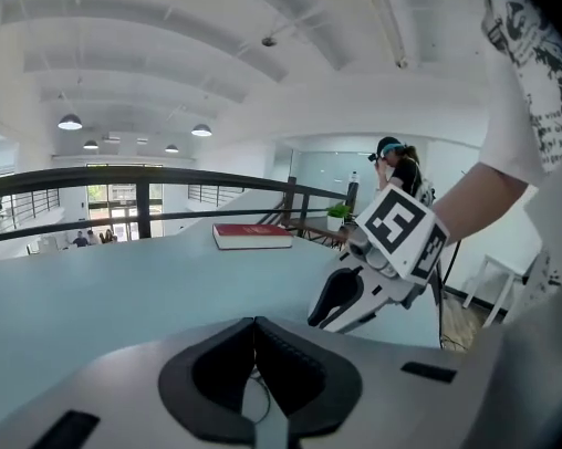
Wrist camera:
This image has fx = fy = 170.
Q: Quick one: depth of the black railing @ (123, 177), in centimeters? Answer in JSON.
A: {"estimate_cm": 50}
